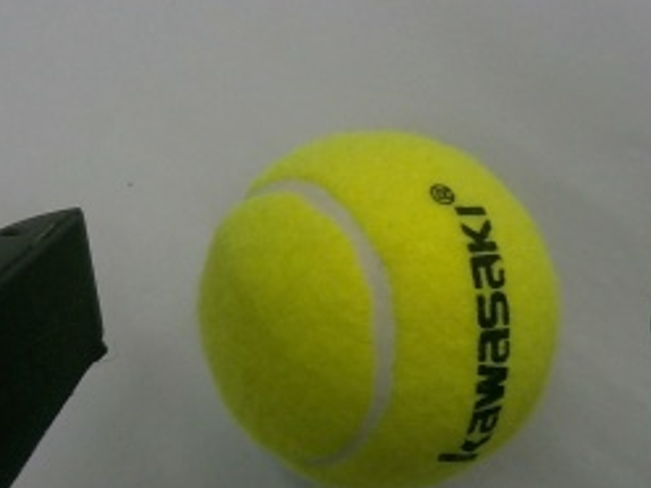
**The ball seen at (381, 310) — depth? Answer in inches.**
Roughly 3.2 inches.

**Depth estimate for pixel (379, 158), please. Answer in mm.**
Roughly 90 millimeters.

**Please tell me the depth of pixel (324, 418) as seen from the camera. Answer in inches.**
The camera is 3.3 inches from pixel (324, 418).

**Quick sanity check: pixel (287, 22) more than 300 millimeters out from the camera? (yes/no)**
No.

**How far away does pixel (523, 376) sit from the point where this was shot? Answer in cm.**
8.8 centimeters from the camera.

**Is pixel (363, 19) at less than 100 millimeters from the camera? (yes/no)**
No.

